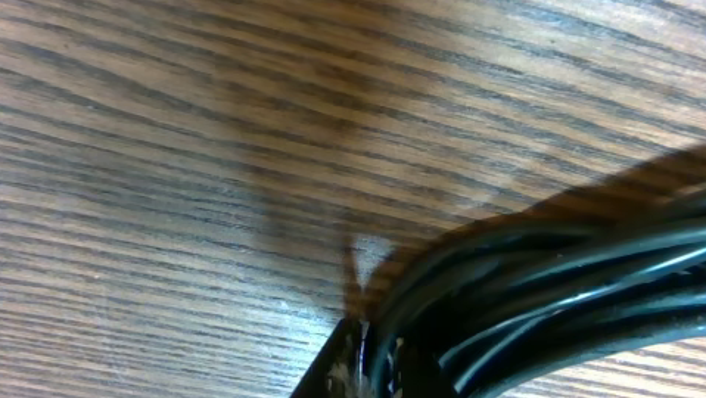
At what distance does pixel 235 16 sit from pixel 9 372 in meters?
0.10

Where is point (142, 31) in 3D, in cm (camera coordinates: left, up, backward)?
(3.2, 2.5, -7.3)

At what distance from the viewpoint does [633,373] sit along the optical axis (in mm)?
103

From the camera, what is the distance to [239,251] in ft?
0.30

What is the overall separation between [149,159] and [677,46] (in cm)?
8.8

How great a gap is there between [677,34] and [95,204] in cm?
10.1

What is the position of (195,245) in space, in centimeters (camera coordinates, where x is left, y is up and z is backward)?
(2.9, -0.9, -9.2)

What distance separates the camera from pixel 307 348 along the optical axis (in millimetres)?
103

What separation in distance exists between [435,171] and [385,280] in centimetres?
2.5

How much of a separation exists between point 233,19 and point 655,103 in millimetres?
68

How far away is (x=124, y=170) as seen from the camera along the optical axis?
8.5 centimetres

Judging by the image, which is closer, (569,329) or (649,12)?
(649,12)

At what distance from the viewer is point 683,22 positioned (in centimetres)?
6.8

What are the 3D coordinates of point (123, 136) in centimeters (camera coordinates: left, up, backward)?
(3.8, 1.1, -8.2)

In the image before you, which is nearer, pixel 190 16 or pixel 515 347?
pixel 190 16

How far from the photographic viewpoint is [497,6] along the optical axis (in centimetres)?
6.8

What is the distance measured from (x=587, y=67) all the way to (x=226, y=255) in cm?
7.1

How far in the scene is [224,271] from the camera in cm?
9.4

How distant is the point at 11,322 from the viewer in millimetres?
103

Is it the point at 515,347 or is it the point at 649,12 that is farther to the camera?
the point at 515,347

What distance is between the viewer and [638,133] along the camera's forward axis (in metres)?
0.08
